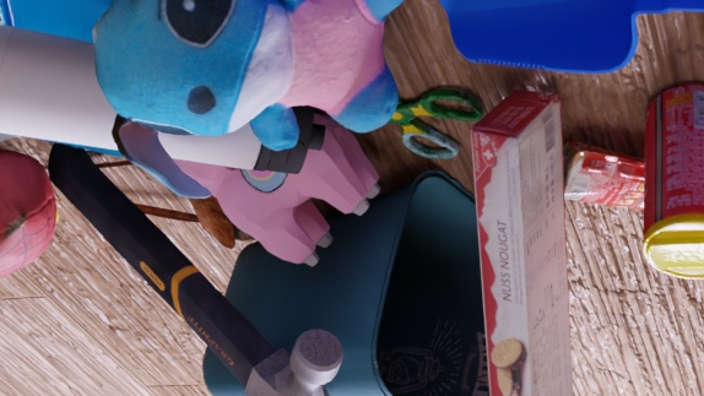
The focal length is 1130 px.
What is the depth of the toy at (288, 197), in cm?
85.5
